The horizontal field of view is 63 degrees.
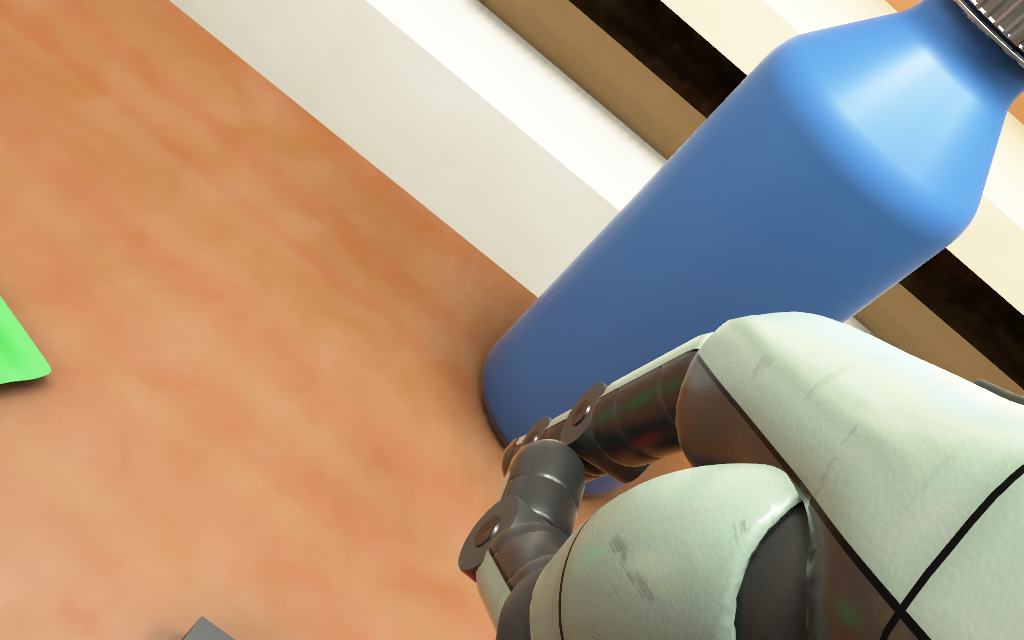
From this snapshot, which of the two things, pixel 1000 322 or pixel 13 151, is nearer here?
pixel 13 151

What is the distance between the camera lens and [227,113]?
1.609 feet

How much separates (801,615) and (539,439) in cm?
11.6

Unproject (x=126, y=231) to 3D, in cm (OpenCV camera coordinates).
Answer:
(-18.3, -4.2, 40.0)

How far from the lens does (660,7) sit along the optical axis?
1134mm

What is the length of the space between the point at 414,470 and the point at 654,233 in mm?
162

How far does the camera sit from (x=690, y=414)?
0.403ft

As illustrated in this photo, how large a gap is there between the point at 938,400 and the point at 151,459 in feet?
1.052

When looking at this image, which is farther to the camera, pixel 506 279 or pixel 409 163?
pixel 409 163

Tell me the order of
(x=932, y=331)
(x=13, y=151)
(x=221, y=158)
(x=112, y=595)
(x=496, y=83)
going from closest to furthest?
(x=112, y=595)
(x=13, y=151)
(x=221, y=158)
(x=496, y=83)
(x=932, y=331)

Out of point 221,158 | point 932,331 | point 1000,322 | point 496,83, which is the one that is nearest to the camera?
point 221,158

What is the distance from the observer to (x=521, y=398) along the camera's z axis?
0.436 m

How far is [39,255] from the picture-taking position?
367 millimetres

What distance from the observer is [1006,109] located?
1.052ft

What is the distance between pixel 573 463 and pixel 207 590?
8.34 inches

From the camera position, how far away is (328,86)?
0.913 m

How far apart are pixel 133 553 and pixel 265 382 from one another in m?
0.101

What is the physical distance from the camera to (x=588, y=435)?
17.2cm

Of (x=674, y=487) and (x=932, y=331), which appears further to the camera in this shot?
(x=932, y=331)

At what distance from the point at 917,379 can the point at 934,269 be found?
115.0 cm

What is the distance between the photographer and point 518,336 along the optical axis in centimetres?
44.8

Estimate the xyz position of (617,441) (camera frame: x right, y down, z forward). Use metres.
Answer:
(0.021, 0.024, 0.165)

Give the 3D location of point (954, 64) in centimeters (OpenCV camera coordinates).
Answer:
(16.1, -9.3, 30.7)
